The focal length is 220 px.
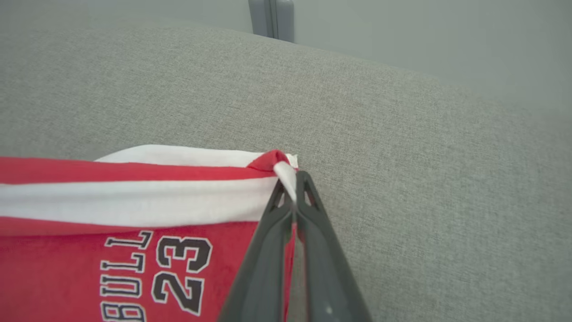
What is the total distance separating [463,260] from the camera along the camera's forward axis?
147mm

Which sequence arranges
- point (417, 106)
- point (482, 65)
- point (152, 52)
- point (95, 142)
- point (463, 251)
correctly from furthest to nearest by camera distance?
1. point (482, 65)
2. point (152, 52)
3. point (417, 106)
4. point (95, 142)
5. point (463, 251)

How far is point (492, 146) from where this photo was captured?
0.612 feet

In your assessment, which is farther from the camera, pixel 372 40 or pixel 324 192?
pixel 372 40

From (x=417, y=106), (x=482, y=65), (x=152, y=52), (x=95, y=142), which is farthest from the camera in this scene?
(x=482, y=65)

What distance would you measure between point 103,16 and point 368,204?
0.37 m

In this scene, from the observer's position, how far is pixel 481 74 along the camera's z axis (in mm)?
484

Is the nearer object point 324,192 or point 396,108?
point 324,192

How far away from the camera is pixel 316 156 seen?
0.581ft

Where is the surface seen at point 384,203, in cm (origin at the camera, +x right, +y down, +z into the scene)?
(7.4, 3.2, 16.2)

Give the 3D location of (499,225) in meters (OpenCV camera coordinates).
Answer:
(0.159, 0.048, 0.157)

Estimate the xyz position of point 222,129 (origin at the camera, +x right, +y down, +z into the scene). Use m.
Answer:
(-0.053, -0.027, 0.186)

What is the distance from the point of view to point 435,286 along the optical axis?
0.14m

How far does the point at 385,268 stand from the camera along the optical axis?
144mm

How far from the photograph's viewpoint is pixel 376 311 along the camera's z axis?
134 mm

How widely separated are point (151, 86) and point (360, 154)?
20.1 centimetres

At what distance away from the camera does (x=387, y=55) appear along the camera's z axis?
0.52m

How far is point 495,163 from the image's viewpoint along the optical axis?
0.587 ft

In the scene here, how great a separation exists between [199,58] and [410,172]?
226mm

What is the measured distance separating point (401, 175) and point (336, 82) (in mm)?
107

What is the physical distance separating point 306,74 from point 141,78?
162mm

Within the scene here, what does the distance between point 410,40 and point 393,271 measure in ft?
1.66
